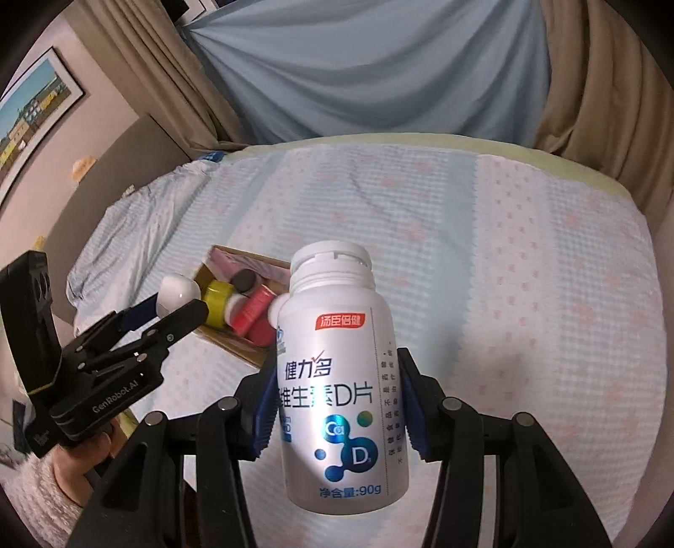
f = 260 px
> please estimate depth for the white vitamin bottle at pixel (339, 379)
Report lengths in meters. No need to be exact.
0.08 m.
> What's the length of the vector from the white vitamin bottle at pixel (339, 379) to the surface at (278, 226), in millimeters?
555 mm.
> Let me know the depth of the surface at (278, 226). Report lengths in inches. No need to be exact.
23 in.
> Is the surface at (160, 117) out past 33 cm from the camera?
Yes.
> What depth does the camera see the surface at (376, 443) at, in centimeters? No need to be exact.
7 cm.
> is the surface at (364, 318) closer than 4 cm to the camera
No.
